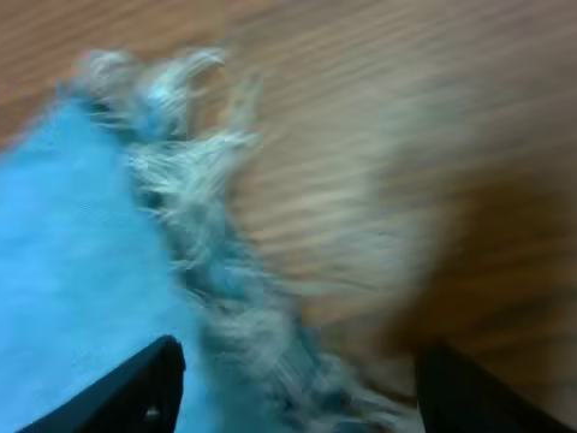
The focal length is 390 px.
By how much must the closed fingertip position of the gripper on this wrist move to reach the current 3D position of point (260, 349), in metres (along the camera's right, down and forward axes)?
(-0.010, 0.004, 0.019)

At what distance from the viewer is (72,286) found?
137 mm

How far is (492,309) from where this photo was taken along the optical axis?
0.093 meters

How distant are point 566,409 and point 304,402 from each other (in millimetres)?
65

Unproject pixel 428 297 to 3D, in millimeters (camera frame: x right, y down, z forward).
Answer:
(36, 21, 98)

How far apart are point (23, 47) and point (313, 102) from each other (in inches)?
4.33

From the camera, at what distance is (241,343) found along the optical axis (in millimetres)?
116

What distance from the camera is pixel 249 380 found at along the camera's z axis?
11.6 cm

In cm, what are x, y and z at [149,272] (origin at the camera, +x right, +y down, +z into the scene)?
(-4.4, 1.8, 12.6)

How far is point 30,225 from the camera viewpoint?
0.466 ft

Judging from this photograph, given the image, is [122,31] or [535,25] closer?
[535,25]

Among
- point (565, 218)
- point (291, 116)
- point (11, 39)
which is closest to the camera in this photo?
point (565, 218)

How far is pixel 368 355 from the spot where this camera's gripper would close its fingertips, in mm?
21

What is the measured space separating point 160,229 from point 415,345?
0.269ft

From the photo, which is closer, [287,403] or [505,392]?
[505,392]

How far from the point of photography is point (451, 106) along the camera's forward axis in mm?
94

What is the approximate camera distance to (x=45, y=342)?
0.143 m

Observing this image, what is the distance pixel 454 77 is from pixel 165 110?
83 millimetres

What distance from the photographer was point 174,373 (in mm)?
92

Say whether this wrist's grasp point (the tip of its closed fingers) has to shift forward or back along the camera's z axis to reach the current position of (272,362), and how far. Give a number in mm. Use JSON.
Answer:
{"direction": "forward", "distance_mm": 18}

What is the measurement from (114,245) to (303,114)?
76 mm

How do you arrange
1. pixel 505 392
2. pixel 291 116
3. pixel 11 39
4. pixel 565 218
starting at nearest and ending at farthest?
pixel 505 392 → pixel 565 218 → pixel 291 116 → pixel 11 39

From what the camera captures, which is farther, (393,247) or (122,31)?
(122,31)

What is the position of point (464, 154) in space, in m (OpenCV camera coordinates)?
(0.043, -0.015, 0.093)

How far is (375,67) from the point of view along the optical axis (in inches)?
3.91

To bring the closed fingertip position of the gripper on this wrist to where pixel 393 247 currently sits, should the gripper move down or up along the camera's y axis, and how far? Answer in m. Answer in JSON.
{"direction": "up", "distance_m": 0.026}

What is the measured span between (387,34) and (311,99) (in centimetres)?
2.5
